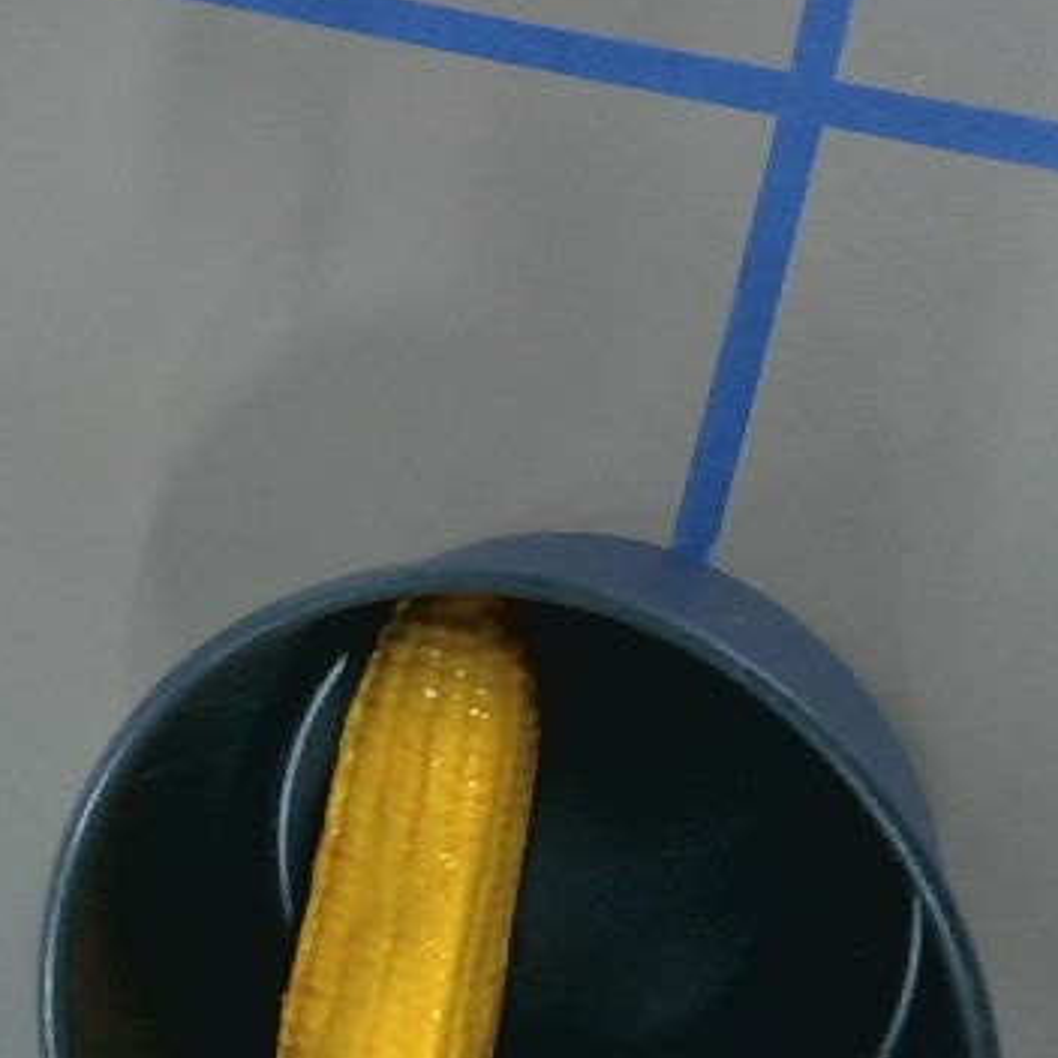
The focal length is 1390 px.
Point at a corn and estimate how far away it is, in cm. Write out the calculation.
Pixel: (395, 984)
Opposite edges: (324, 829), (520, 858)
Size in pixels = sqrt((520 - 324)**2 + (858 - 829)**2) = 198 px
Actual size ~ 4.2 cm
Distance = focal length * actual size / size in pixels = 1390 * 4.2 / 198 = 29.5 cm
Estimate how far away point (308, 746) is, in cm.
33.7
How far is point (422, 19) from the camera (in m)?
0.329
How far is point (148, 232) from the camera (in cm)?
35.0
